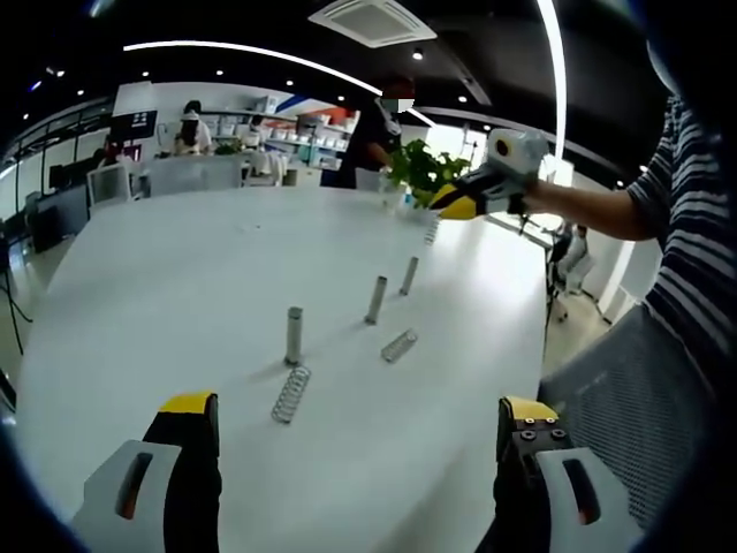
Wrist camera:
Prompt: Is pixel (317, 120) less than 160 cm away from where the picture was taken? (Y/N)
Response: N

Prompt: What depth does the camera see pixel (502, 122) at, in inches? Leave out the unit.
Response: 141.9

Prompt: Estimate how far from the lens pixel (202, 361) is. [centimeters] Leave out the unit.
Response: 17.5

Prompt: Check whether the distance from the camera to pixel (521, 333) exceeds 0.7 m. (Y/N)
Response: N

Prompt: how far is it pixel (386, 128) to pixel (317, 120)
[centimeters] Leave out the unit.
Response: 263.6

